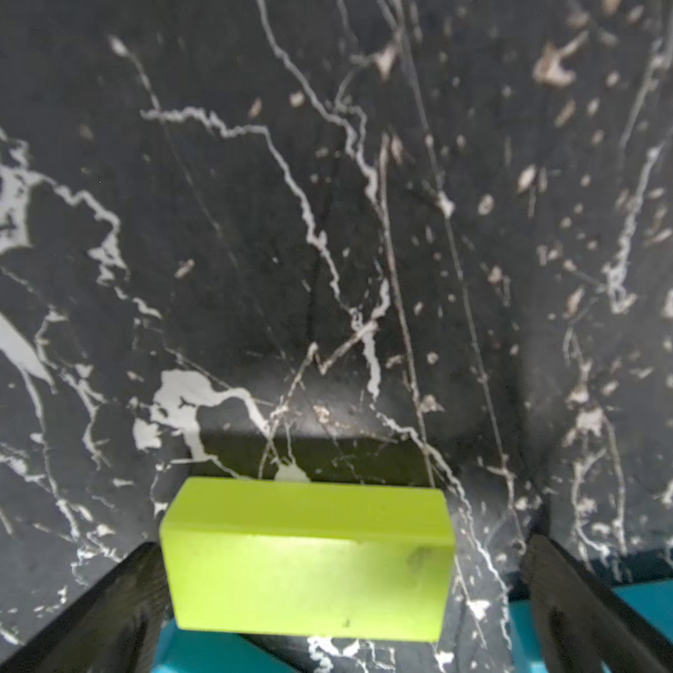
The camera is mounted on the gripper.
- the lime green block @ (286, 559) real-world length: 5.9 cm
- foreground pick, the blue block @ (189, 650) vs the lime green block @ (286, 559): the lime green block
